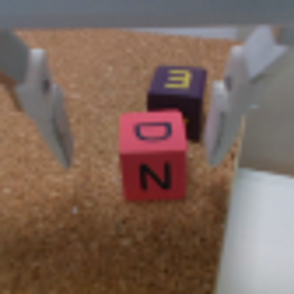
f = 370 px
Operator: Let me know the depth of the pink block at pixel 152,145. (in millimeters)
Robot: 181 millimeters
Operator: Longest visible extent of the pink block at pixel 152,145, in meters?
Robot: 0.045 meters
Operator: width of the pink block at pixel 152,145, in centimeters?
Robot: 3.1 centimeters
